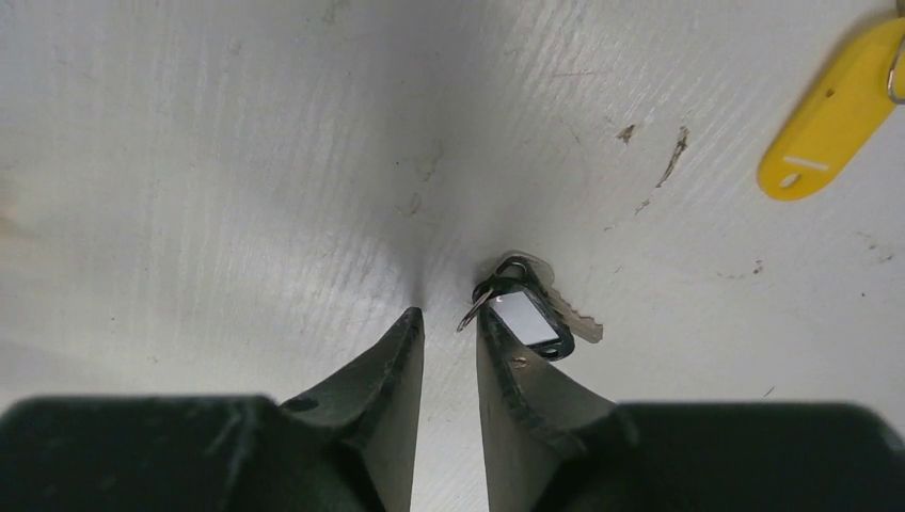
Lateral offset, tool tip to the yellow tag near column 846, row 107? I need it in centimeters.
right: 10.1cm
What is the forward (approach-axis) distance from the jaw tips to the yellow tag near column 846, row 107? I need it in centimeters.
about 2.2cm
